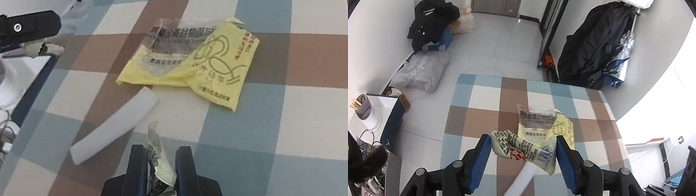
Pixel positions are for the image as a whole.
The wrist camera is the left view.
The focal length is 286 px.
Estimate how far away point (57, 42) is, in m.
1.094
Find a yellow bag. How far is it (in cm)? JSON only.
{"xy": [210, 68], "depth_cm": 24.6}
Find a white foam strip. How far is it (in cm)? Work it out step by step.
Position in the image: (114, 129)
Endpoints: (73, 161), (155, 94)
Apparent span = √((155 − 73)² + (161 − 94)²) = 106 px
Actual span ≈ 10.0 cm
Depth = focal length × actual span ÷ apparent span = 286 × 10.0 ÷ 106 = 27.0 cm
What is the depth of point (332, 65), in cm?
22.1
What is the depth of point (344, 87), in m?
0.204
